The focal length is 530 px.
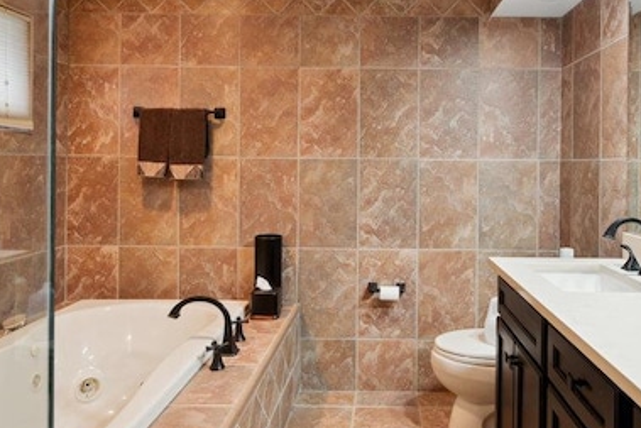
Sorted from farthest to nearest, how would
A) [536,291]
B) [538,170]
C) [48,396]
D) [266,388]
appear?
[538,170], [266,388], [536,291], [48,396]

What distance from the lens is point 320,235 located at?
2.97 meters

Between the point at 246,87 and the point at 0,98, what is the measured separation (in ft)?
7.18

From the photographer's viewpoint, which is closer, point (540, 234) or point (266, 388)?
point (266, 388)

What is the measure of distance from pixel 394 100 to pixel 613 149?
3.80 ft

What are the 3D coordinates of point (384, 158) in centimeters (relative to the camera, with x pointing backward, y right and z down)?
(-289, 36, -31)

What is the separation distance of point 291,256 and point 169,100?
3.57 feet

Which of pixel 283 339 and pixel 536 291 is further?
pixel 283 339

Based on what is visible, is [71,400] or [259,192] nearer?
[71,400]

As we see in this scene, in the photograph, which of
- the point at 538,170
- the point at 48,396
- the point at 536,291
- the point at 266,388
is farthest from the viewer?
the point at 538,170

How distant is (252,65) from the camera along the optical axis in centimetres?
290

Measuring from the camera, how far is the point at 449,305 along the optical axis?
2.93 m

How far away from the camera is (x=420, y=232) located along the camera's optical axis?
9.56 feet

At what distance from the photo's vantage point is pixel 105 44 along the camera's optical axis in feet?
9.84

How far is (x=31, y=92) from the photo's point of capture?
2.61 ft

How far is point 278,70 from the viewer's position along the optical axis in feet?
9.50

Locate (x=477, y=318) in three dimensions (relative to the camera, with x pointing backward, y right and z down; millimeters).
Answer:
(-2925, 878, 575)

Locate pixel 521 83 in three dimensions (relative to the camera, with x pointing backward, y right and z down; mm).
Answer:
(-2773, 1112, -718)

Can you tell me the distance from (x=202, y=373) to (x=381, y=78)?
1706 mm

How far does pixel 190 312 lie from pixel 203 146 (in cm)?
85

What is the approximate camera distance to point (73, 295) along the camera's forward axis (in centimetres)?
317

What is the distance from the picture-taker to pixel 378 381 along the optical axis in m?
3.02

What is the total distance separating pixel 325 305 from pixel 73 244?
144cm
